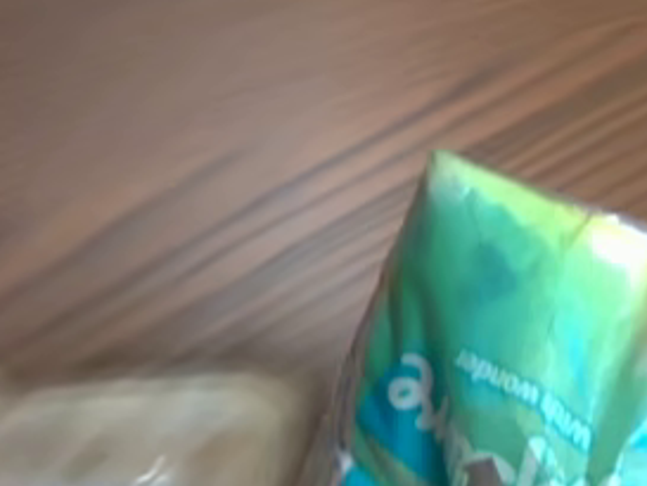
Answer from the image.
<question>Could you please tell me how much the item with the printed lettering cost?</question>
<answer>I'm sorry, but the photo can't show what it cost.</answer>
<question>What depth would a depth sensor at the camera report for the packet near (536,397) (inches)? Tell me briefly.</question>
<answer>I'd say 2.9 inches.</answer>
<question>I'd like the distance from the camera to the spot at pixel (501,366). In inches, please. Tell me briefly.</question>
<answer>That's 2.9 inches.</answer>
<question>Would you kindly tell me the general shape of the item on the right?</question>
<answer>Roughly rectangular.</answer>
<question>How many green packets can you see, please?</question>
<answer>Just one.</answer>
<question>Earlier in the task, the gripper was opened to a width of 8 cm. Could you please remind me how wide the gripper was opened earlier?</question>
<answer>8 cm.</answer>
<question>Which lies at the greater depth: the spot at pixel (449,190) or the spot at pixel (430,81)? Tell me briefly.</question>
<answer>The spot at pixel (430,81) is further away.</answer>
